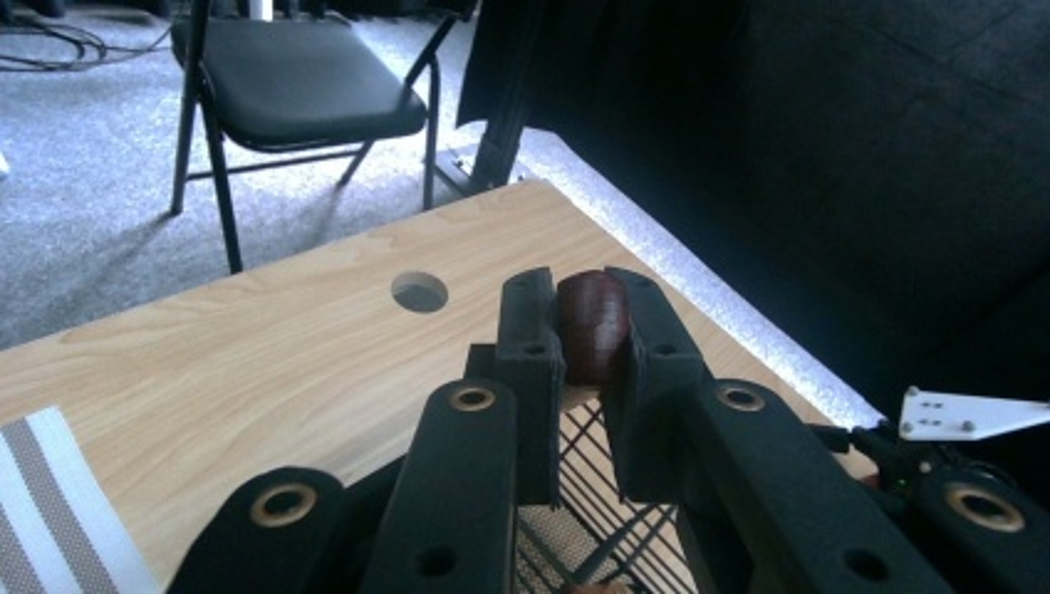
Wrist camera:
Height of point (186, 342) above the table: 0 millimetres.
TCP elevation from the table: 266 millimetres.
